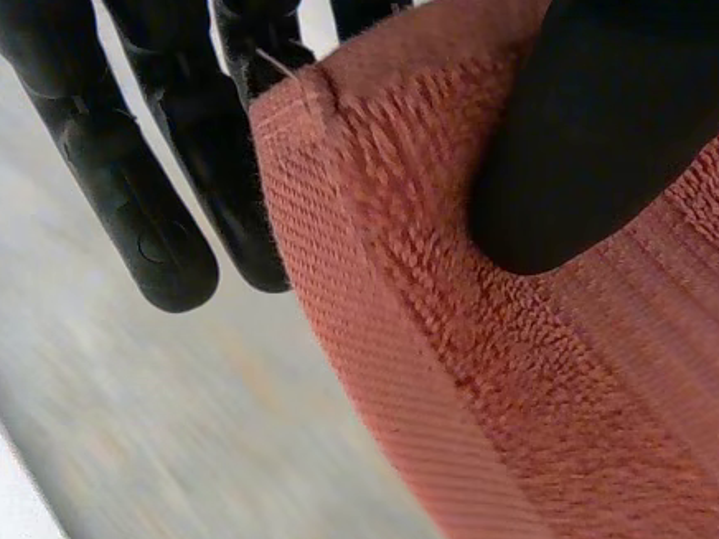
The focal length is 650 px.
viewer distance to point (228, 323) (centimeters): 56.4
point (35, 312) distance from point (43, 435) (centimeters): 11.8
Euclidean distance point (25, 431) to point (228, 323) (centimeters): 23.1
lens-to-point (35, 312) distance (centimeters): 61.1
